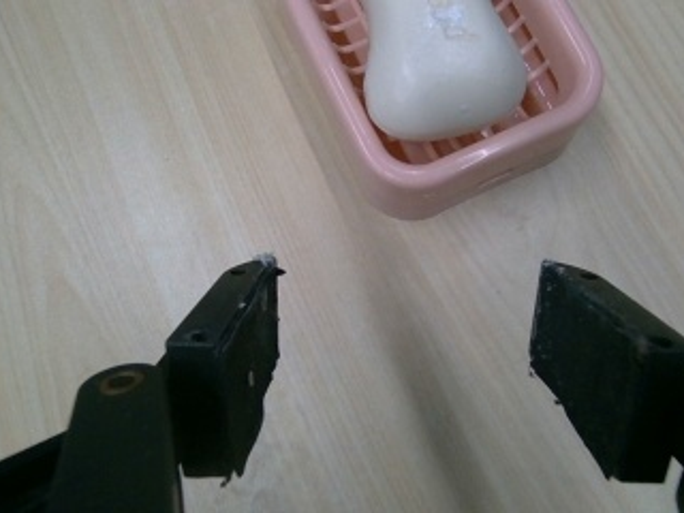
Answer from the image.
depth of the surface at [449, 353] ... 166 mm.
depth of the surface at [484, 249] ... 171 mm.
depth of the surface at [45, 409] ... 178 mm.
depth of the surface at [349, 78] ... 156 mm.
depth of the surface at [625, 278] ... 165 mm.
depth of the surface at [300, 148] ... 185 mm.
